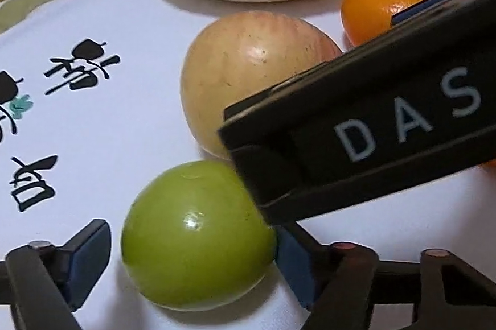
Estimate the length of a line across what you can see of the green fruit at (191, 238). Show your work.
Physical size: about 4.7 cm
Opposite edges: (153, 180), (233, 301)
Apparent size = sqrt((233 - 153)^2 + (301 - 180)^2) = 145 px
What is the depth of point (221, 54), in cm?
15.5
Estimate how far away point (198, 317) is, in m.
0.155
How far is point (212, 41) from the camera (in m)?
0.160
